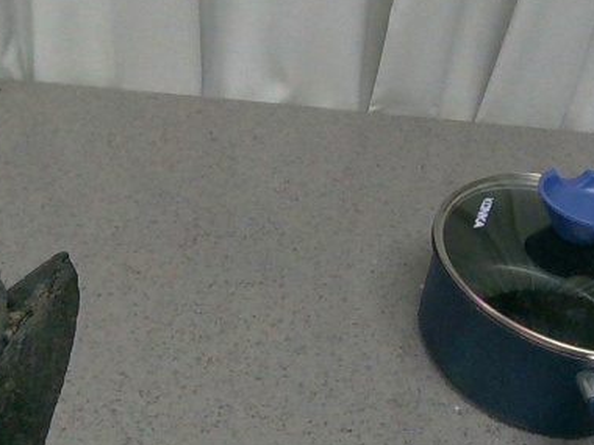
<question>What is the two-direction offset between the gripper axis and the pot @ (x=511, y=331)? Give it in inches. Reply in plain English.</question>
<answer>Go 4.9 in right and 7.6 in down.</answer>
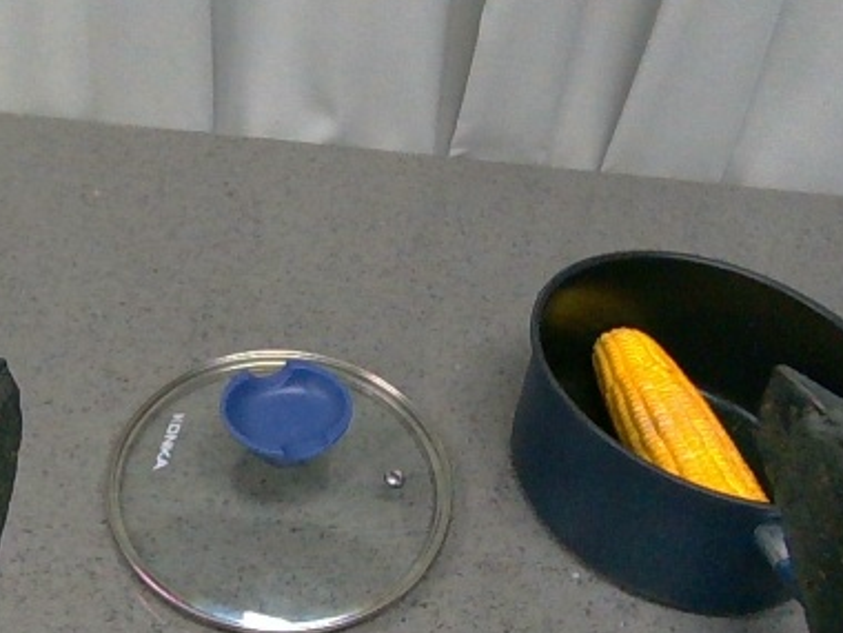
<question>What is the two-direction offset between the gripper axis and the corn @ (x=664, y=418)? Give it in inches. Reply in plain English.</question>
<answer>Go 6.4 in right and 8.5 in down.</answer>
